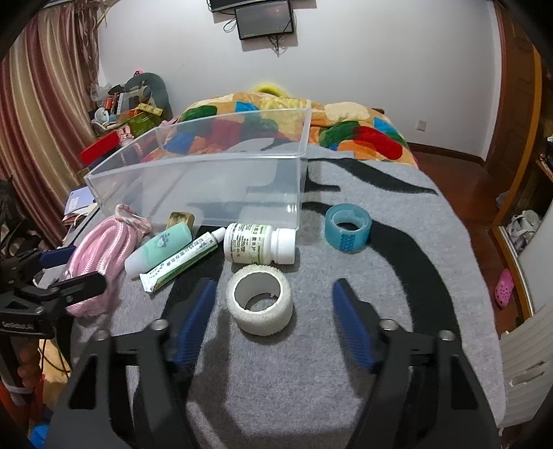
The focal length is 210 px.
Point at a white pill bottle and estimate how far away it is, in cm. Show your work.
Pixel: (248, 244)
Edges: (224, 242), (294, 246)
Size in pixels = √((294 - 224)² + (246 - 242)²) = 70 px
True size ≈ 4.9 cm
Distance = focal length · true size / size in pixels = 210 · 4.9 / 70 = 14.7 cm
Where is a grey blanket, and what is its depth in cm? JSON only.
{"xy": [290, 389], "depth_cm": 9.1}
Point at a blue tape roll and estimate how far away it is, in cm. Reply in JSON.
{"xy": [342, 239], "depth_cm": 15.7}
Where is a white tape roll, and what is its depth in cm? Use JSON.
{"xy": [254, 279], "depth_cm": 12.7}
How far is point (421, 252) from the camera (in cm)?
14.2
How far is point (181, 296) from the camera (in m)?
0.144
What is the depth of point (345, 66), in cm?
118.0
